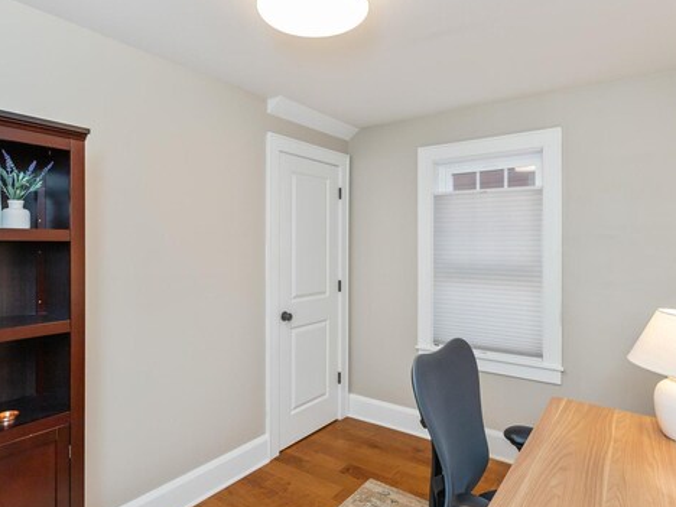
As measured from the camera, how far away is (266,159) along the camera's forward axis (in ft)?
9.25

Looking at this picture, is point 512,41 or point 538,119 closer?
point 512,41

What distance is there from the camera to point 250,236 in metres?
2.73

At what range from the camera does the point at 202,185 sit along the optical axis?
242 centimetres

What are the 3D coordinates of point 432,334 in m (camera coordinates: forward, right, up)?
(3.21, 0.70, -0.60)

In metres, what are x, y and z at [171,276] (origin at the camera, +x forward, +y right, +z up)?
(2.25, -0.90, -0.12)

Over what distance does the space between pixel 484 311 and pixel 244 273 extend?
168cm

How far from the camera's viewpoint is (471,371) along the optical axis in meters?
1.78

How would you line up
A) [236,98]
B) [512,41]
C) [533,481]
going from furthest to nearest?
[236,98]
[512,41]
[533,481]

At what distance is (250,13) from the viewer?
69.6 inches

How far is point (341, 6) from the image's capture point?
1442 mm

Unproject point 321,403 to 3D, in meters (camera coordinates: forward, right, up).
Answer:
(3.33, -0.14, -1.18)

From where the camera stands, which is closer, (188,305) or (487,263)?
(188,305)

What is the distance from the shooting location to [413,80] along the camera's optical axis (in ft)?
8.28

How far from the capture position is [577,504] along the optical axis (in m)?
1.19

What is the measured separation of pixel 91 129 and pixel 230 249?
39.1 inches

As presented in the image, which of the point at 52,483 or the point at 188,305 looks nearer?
the point at 52,483

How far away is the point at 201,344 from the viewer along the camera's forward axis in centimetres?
243

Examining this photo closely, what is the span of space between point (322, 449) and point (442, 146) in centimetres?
233

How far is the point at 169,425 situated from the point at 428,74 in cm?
241

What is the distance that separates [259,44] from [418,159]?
1.58m

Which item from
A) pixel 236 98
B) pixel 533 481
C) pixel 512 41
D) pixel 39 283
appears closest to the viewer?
pixel 533 481

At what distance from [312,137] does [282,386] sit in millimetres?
1834
